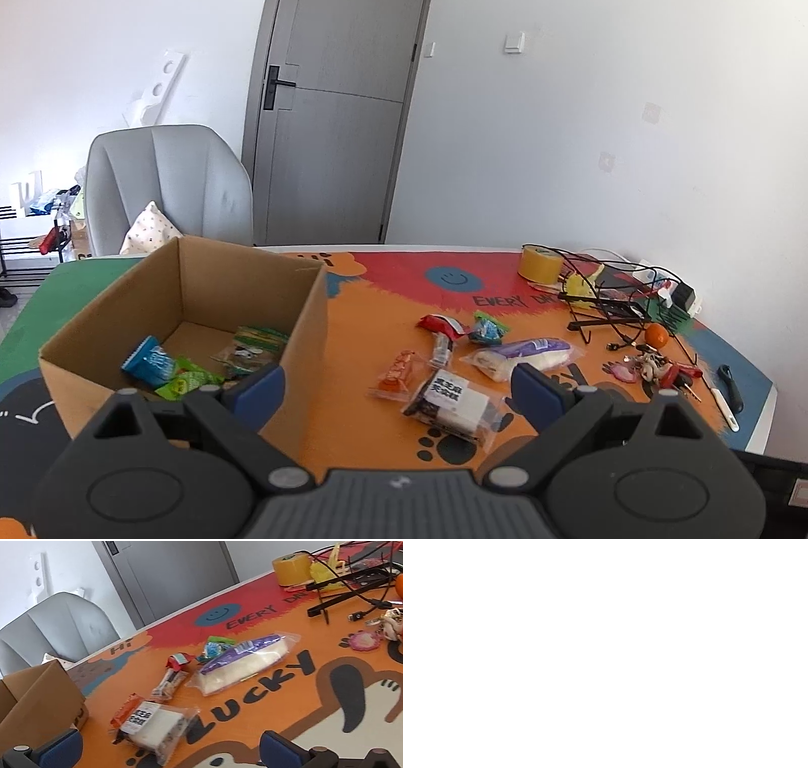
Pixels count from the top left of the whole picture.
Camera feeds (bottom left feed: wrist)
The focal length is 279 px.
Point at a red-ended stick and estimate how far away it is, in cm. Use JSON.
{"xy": [174, 671], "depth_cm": 37.6}
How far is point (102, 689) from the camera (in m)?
0.470
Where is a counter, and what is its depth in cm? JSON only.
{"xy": [292, 717], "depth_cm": 24.4}
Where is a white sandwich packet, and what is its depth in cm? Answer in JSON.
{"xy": [152, 723], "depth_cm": 28.6}
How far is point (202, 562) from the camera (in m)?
2.010
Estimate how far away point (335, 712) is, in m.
0.222
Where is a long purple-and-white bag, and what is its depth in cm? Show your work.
Pixel: (240, 661)
Endpoints: (237, 643), (254, 674)
Size in the image = √((254 − 237)² + (674 − 643)²) = 35 px
Physical size ≈ 4.1 cm
Distance from the camera = focal length × physical size ÷ size in the image = 279 × 4.1 ÷ 35 = 32.7 cm
